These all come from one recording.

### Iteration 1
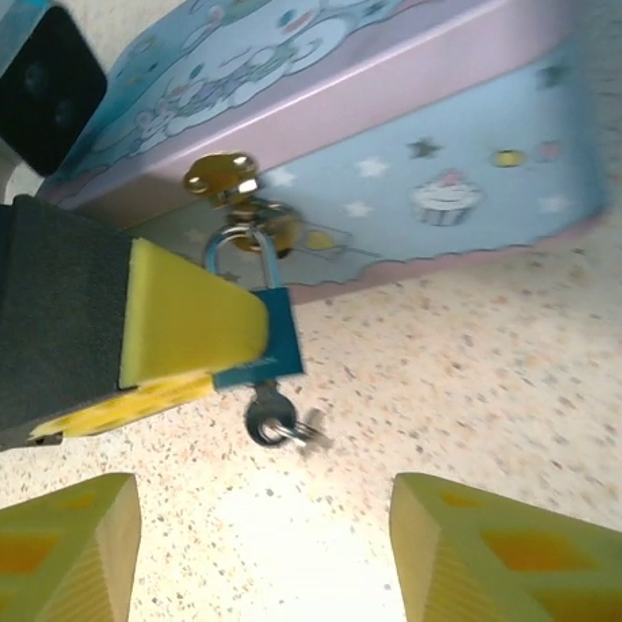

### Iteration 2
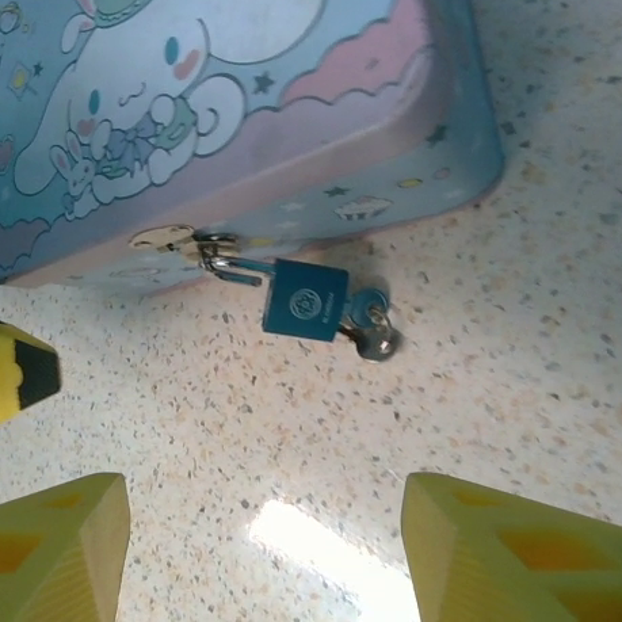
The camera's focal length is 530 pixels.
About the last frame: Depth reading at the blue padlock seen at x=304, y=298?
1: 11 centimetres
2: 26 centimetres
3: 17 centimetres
3
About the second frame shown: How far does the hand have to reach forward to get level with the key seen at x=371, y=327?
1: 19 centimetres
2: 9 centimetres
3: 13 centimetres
2
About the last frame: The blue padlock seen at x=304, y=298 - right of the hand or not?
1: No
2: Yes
2
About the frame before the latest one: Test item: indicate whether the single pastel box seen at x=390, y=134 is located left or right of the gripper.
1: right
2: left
1
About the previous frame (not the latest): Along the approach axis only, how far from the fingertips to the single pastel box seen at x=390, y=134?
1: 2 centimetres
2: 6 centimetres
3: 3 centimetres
2
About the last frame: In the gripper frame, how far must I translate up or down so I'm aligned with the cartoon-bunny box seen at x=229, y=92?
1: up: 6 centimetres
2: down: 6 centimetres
1
